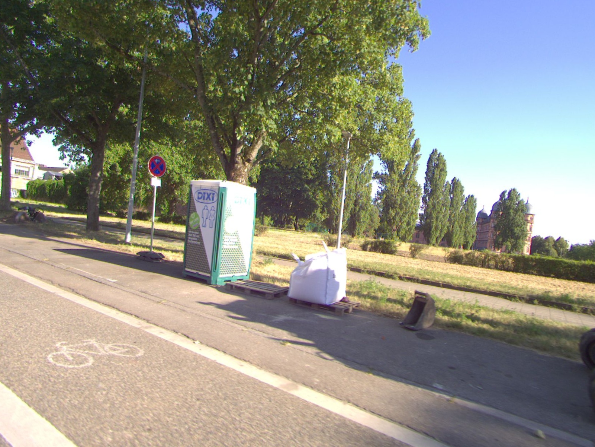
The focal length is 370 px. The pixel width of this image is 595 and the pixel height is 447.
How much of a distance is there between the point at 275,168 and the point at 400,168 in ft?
152

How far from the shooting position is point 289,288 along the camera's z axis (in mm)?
7165

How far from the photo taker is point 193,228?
28.5 ft

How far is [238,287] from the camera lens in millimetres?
7834

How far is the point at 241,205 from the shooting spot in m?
8.68

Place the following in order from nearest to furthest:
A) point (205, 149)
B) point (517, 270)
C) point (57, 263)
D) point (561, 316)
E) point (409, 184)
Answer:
1. point (561, 316)
2. point (57, 263)
3. point (205, 149)
4. point (517, 270)
5. point (409, 184)

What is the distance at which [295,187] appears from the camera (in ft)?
200

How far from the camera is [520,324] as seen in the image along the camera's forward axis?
6858 mm

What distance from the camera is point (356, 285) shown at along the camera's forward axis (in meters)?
8.98

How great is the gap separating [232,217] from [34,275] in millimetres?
4158

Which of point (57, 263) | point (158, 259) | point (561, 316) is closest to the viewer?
point (561, 316)

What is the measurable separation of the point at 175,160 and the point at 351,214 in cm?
3524

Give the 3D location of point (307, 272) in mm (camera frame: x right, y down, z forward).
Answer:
(200, 885, 6810)

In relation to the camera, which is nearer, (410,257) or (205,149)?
(205,149)

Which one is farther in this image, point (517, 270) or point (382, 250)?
point (382, 250)

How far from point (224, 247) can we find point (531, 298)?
27.3 feet

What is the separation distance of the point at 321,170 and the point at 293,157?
4006cm

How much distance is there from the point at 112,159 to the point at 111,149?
4.19 metres

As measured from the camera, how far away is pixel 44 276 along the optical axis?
7900 millimetres

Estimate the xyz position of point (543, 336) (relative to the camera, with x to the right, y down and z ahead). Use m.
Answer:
(4.30, 1.90, 6.13)

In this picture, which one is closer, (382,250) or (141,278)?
(141,278)

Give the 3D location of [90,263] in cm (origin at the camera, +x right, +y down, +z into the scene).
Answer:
(-521, 98, 957)

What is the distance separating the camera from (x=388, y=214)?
75919 mm
